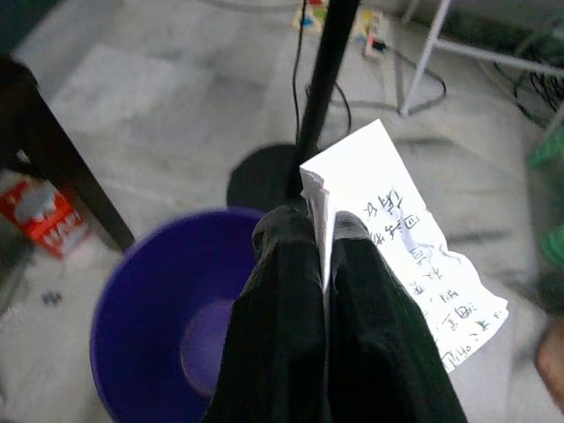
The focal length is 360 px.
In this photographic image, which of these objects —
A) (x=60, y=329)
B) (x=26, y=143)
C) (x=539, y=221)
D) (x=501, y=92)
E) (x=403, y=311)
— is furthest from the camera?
(x=501, y=92)

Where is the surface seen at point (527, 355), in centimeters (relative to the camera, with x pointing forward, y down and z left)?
(69.3, 28.4, -47.8)

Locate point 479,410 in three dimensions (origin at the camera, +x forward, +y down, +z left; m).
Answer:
(0.639, 0.359, -0.355)

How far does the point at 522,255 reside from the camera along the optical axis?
0.801 meters

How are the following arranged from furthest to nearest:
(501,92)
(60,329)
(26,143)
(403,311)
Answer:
(501,92) > (60,329) > (26,143) > (403,311)

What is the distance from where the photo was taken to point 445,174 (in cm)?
85.9

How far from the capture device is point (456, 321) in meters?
0.109

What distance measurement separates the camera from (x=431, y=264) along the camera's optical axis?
11.2cm

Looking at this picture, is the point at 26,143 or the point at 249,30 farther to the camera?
the point at 249,30

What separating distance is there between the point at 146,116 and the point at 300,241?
2.842 feet

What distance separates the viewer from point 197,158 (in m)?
0.813

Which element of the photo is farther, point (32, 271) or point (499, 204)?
point (499, 204)

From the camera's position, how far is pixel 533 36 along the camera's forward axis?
104.4cm

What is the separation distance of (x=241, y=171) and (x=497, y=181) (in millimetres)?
619

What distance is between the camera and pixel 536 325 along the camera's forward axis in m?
0.726

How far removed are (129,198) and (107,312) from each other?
0.419 metres

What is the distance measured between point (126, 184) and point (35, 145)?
37.9 cm

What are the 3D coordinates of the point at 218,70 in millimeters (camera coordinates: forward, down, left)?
(924, -359, 161)

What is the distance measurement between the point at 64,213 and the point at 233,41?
638mm

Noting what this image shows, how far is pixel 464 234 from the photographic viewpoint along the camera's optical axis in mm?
804

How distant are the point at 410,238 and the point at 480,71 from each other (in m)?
1.138

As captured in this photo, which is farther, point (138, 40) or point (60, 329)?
point (138, 40)

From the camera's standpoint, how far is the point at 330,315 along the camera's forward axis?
0.066 meters
